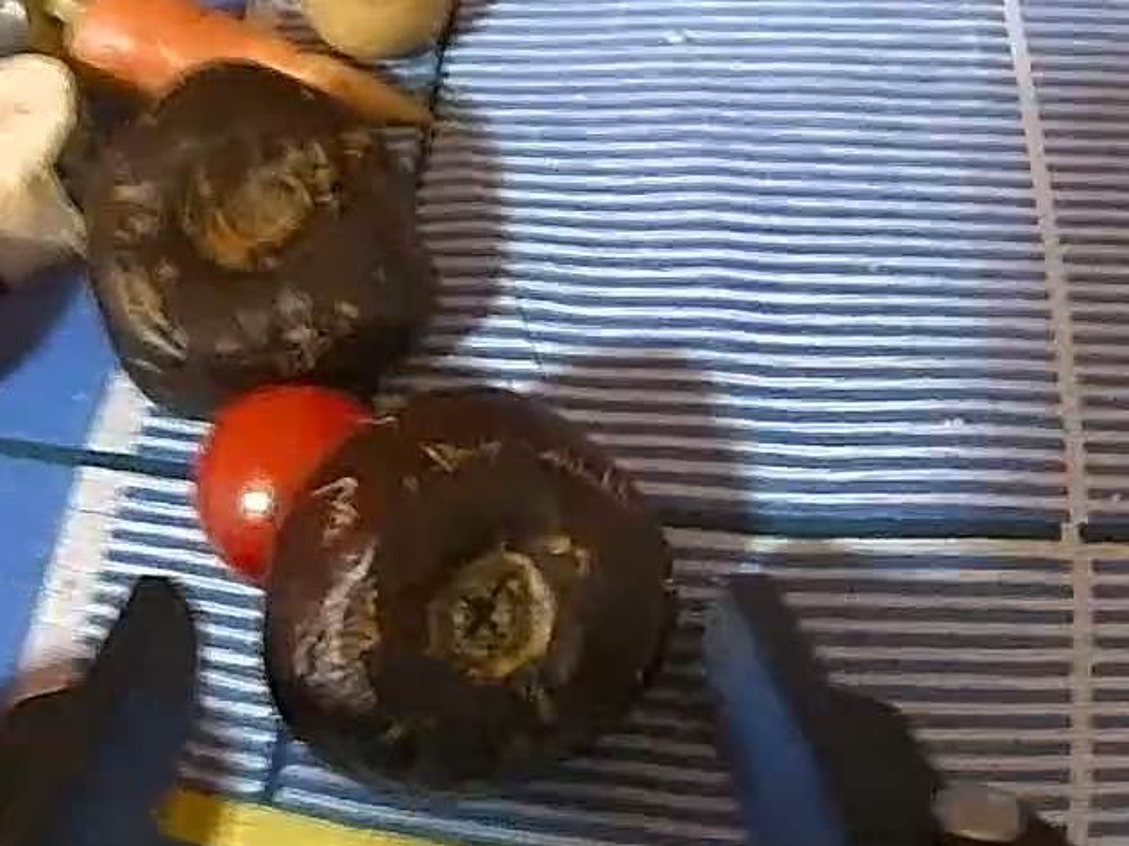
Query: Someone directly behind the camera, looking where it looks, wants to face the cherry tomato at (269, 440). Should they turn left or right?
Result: left
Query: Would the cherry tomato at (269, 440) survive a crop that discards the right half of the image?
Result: yes
